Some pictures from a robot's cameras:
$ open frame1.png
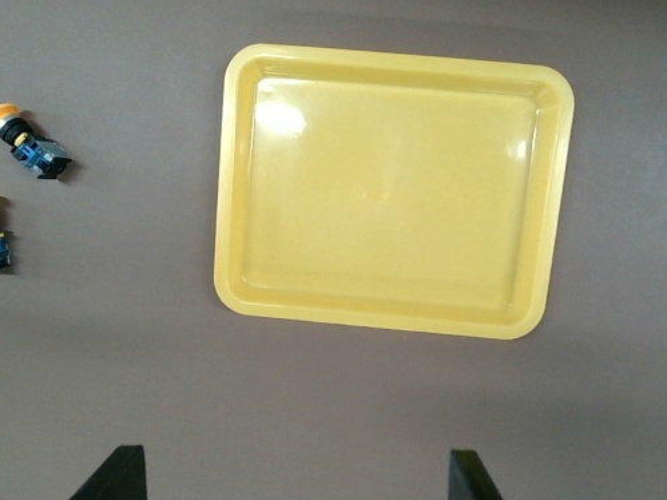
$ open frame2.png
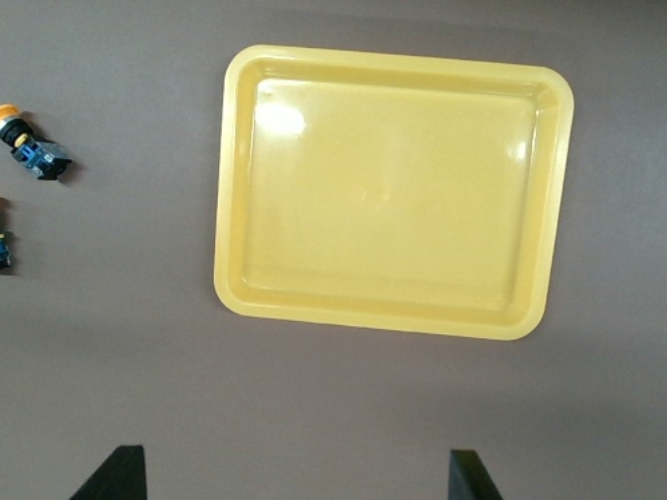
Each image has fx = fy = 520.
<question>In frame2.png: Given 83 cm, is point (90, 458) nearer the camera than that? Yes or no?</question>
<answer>Yes.</answer>
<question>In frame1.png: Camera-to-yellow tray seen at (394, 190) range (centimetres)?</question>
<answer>About 53.4 cm.</answer>
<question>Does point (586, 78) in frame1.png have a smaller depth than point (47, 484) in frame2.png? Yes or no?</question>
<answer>Yes.</answer>
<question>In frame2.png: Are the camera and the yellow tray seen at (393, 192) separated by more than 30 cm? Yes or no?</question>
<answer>Yes.</answer>
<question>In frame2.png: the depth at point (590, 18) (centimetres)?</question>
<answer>About 50.9 cm.</answer>
